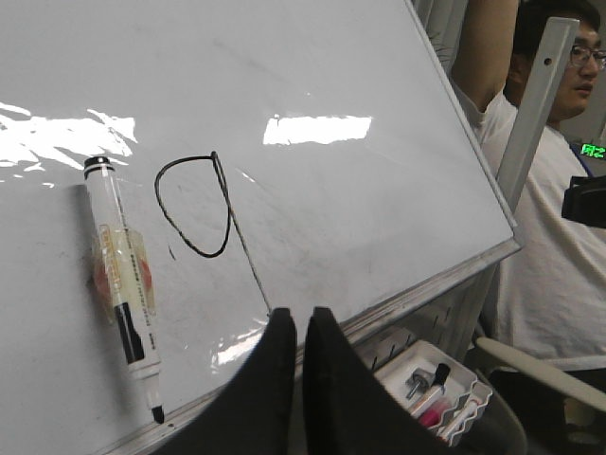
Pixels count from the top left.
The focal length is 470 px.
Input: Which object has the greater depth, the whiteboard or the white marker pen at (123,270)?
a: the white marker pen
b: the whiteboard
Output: b: the whiteboard
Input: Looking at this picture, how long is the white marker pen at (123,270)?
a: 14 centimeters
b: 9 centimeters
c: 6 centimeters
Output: a: 14 centimeters
